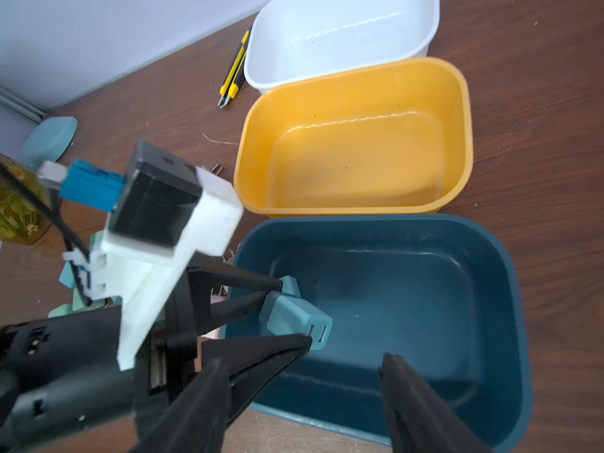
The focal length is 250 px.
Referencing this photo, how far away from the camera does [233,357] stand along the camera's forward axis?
0.14 m

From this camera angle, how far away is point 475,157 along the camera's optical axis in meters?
0.29

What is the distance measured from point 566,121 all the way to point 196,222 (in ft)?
1.23

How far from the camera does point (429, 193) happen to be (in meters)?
0.29

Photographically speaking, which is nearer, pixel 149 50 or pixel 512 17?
pixel 512 17

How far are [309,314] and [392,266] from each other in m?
0.13

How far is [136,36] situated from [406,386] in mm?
735

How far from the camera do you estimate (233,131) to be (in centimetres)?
44.0

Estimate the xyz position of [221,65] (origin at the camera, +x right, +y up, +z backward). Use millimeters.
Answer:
(-163, 304, -512)

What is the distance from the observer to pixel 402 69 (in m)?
0.28

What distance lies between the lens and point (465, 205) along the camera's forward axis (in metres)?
0.28

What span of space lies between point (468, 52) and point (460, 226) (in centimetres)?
26.1

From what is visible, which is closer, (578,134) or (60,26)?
(578,134)

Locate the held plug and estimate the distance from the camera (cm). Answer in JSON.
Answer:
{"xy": [295, 318], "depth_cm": 19.0}

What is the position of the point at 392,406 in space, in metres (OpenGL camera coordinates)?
(0.031, -0.058, -0.087)

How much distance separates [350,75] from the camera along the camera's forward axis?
289mm

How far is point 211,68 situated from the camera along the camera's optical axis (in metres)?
0.52

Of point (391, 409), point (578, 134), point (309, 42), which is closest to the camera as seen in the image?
point (391, 409)
